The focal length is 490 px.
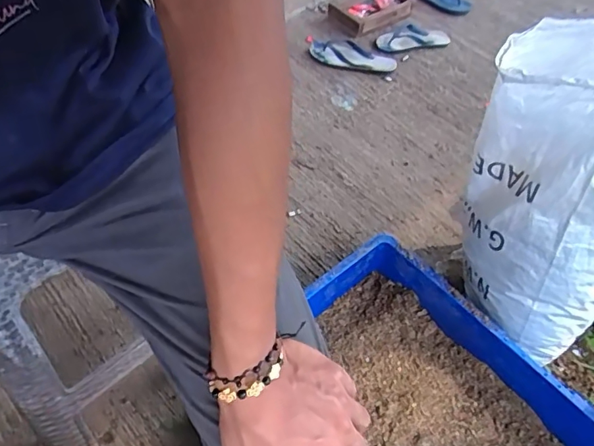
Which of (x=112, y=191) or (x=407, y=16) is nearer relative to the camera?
(x=112, y=191)

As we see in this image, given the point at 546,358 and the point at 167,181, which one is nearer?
the point at 167,181

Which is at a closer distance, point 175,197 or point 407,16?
point 175,197

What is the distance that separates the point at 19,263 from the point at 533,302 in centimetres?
76.1

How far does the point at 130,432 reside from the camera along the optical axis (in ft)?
2.68

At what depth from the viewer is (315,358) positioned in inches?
14.83

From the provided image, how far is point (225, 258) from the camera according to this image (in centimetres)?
29.2

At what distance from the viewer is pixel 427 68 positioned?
1520 millimetres

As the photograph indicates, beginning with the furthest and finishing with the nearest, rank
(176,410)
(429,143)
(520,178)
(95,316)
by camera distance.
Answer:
(429,143)
(95,316)
(176,410)
(520,178)

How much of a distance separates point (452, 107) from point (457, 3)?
54.8 centimetres

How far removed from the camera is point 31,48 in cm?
27.8

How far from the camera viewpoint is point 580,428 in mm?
802

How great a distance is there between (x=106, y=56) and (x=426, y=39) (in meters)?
1.37

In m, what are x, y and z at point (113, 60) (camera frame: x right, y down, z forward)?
(-0.150, -0.133, 0.400)

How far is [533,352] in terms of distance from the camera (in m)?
0.88

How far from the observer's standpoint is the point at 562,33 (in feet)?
2.27

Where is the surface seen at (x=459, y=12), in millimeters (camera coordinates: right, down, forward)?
(568, -732, 1706)

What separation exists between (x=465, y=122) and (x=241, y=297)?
1214mm

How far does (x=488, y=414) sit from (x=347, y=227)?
1.555 ft

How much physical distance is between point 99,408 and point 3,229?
0.56 meters

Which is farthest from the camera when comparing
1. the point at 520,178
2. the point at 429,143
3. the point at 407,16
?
the point at 407,16

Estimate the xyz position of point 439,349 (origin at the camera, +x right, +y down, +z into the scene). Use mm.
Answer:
(271, 241, 923)

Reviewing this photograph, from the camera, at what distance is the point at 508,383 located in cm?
87.1
